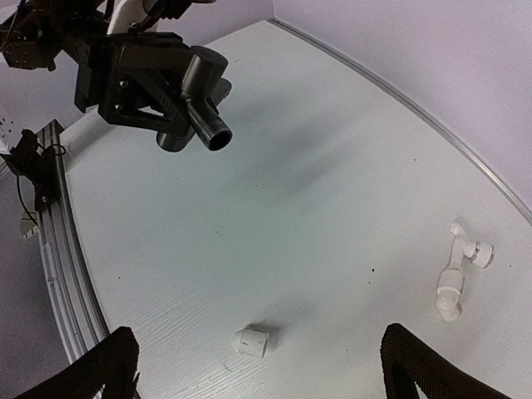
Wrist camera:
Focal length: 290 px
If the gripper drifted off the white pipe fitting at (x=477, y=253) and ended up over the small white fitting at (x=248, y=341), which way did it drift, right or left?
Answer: Left.
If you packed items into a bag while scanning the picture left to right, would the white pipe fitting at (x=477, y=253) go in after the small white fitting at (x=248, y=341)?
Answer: Yes.
